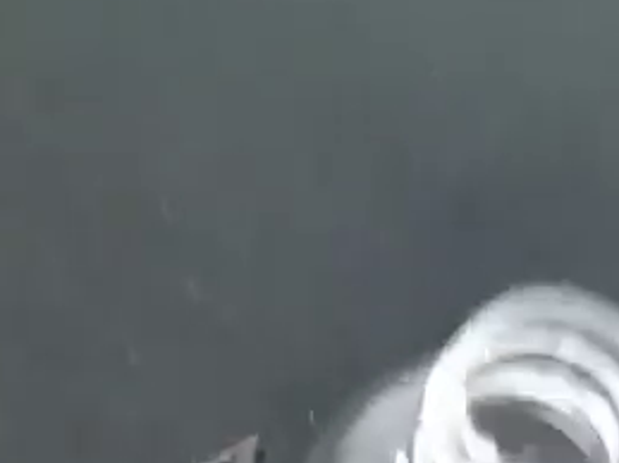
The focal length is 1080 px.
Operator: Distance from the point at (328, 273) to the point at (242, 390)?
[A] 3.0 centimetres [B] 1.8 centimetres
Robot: [A]
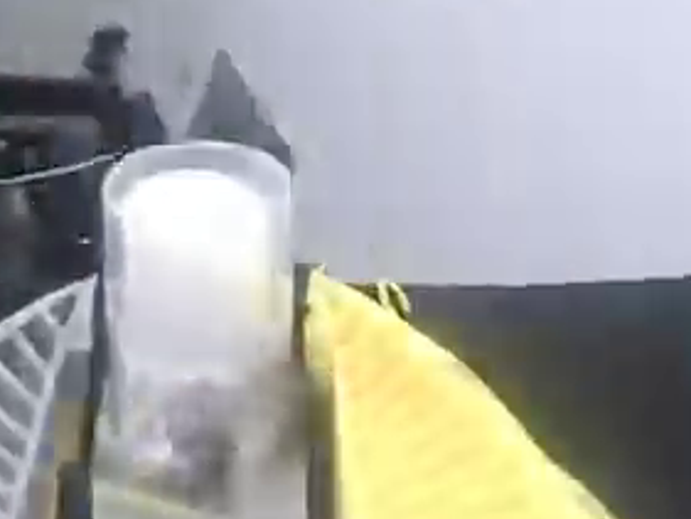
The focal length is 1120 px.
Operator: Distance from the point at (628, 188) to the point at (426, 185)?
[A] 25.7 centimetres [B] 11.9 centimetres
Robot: [A]
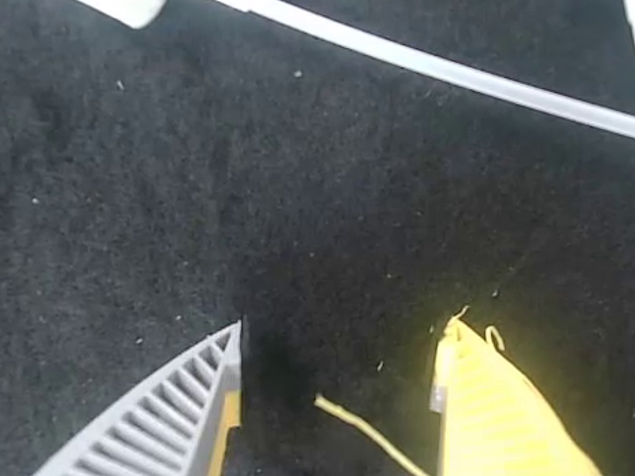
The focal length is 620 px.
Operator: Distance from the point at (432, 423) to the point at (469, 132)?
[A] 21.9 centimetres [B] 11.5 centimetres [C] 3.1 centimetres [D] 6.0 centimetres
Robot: [D]
